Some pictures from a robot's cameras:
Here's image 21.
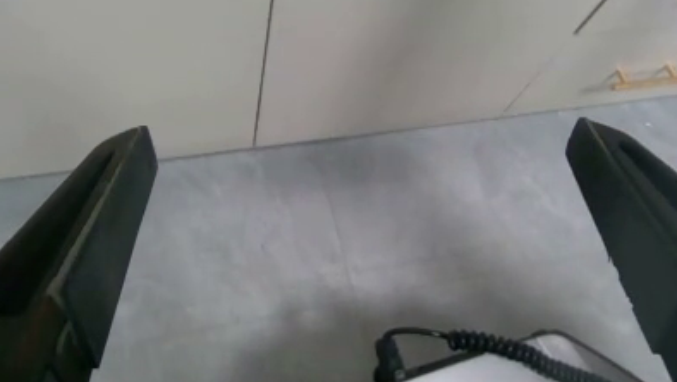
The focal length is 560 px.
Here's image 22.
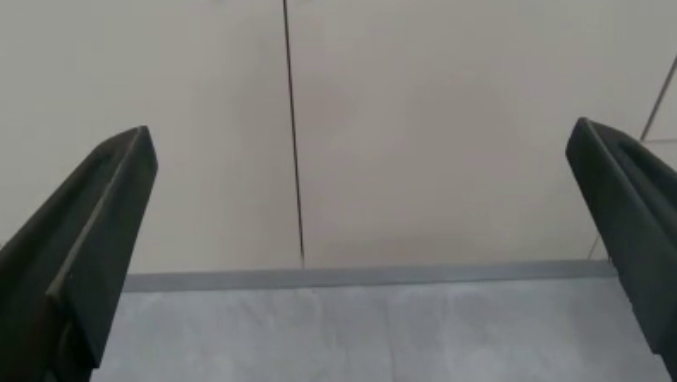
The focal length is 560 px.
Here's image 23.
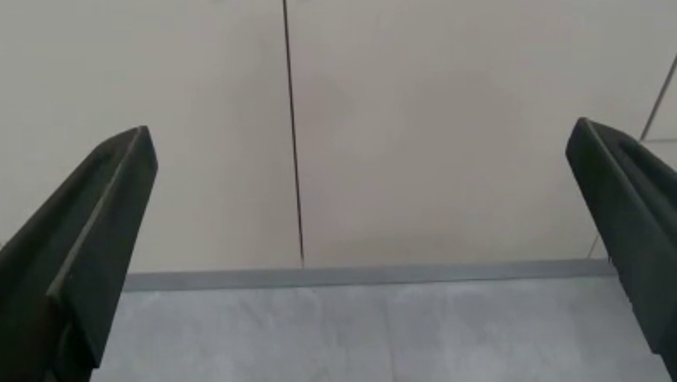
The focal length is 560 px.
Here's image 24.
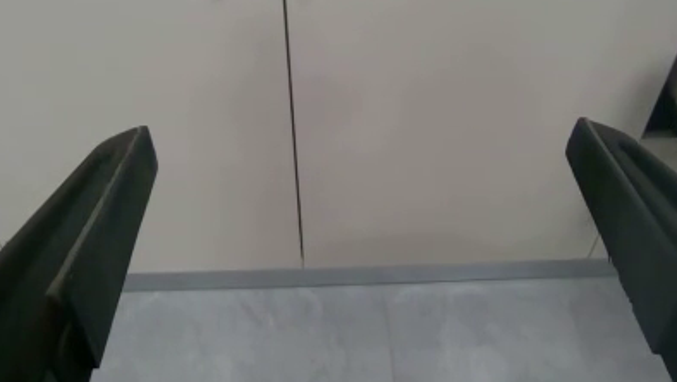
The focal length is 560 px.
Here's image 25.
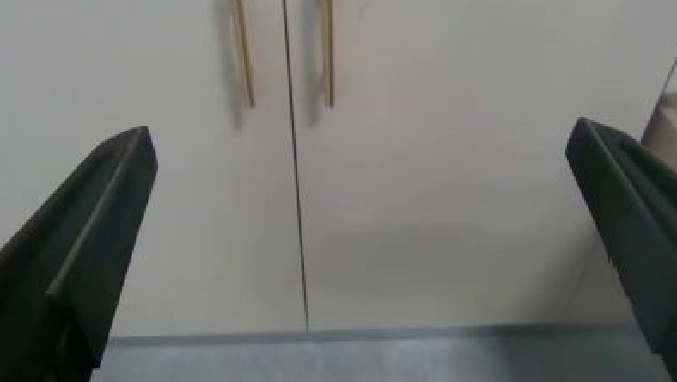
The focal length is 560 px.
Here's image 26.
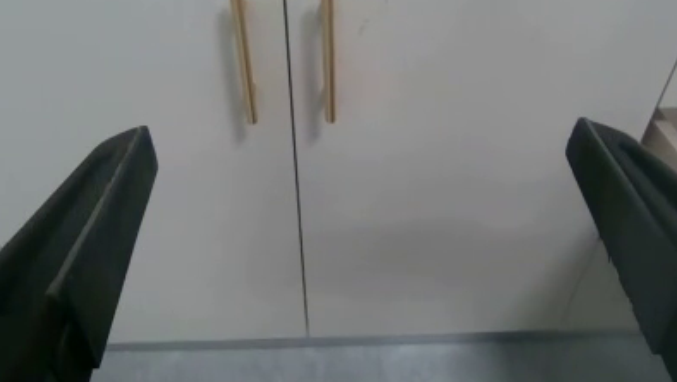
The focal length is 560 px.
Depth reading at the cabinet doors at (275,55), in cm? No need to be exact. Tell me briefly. It's roughly 54 centimeters from the lens.
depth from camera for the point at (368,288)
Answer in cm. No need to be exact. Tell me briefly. I'd say 81 centimeters.
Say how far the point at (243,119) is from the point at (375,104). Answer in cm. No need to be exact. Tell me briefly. approx 14 centimeters
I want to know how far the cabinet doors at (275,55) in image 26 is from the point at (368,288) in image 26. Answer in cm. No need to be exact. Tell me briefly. The distance is about 40 centimeters.
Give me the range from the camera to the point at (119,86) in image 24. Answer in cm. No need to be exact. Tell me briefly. That's 56 centimeters.
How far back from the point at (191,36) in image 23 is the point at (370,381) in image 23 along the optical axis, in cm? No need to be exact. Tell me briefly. Estimated 25 centimeters.
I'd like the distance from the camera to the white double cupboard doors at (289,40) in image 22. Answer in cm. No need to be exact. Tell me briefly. The camera is 54 centimeters from the white double cupboard doors at (289,40) in image 22.
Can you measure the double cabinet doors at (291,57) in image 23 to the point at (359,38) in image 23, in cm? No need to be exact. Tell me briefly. Around 7 centimeters.
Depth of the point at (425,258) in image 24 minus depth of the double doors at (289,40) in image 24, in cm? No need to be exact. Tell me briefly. The point at (425,258) in image 24 is 24 centimeters farther back.
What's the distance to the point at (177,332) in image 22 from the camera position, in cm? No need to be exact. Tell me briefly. That's 82 centimeters.
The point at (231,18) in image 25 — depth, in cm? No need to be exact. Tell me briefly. I'd estimate 51 centimeters.
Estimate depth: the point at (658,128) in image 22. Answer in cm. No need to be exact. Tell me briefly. The point at (658,128) in image 22 sits about 64 centimeters away.
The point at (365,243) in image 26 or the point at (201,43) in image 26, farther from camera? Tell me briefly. That's the point at (365,243) in image 26.
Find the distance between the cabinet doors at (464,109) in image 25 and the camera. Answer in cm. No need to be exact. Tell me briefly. Around 60 centimeters.
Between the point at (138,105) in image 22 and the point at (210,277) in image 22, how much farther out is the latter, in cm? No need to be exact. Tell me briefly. Around 28 centimeters deeper.
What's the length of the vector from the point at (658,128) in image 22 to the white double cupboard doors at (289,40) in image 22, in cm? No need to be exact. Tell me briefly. roughly 43 centimeters
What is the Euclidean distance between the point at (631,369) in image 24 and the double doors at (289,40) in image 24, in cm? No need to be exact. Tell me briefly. Close to 65 centimeters.
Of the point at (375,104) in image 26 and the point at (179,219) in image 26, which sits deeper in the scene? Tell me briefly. The point at (179,219) in image 26 is further away.
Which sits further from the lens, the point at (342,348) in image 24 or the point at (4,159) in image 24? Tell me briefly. The point at (342,348) in image 24.
